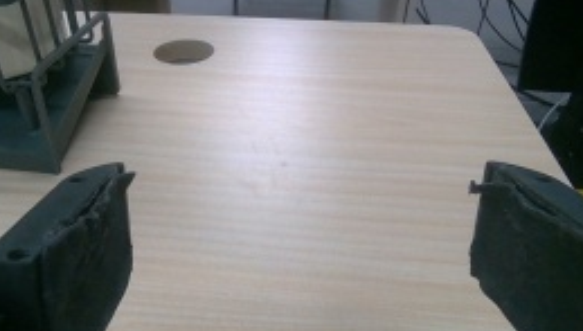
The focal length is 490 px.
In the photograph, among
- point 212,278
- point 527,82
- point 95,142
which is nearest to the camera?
point 212,278

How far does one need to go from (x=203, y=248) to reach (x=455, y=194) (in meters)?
0.14

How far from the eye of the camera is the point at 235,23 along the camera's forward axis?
459 mm

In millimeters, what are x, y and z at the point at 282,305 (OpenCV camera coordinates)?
(-4, 58, 203)

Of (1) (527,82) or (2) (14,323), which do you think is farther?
(1) (527,82)

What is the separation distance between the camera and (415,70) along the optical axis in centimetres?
38.9

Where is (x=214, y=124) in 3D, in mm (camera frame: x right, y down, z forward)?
(-50, -26, 312)

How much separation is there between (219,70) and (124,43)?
9.9 cm

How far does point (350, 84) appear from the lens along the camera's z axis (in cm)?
36.6

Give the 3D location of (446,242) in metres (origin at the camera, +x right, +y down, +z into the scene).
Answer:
(0.073, 0.036, 0.238)

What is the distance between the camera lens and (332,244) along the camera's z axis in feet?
0.76

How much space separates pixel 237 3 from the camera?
2.27 metres

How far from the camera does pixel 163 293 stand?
0.20 m

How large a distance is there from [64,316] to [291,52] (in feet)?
1.18

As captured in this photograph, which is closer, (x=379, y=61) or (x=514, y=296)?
(x=514, y=296)

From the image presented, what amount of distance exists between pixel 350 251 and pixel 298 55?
0.718 ft

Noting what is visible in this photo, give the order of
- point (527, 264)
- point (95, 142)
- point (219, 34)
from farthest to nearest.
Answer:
1. point (219, 34)
2. point (95, 142)
3. point (527, 264)

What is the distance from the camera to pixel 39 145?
0.26 metres

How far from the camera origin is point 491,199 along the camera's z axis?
0.304 feet

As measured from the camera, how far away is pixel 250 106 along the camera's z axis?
1.092 ft

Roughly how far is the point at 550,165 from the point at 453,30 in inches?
8.30

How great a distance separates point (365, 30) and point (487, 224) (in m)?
0.39
